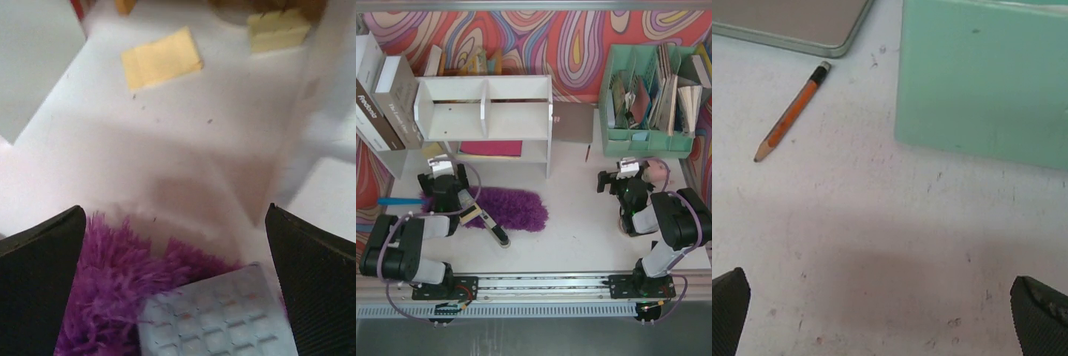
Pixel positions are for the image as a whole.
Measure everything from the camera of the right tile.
Robot, how far forward along the gripper's axis is the pencil near x=790, y=113 from your fingertips? -> Approx. 130mm
am I lined up on the pencil near x=790, y=113 to within 40mm
True or false? -> False
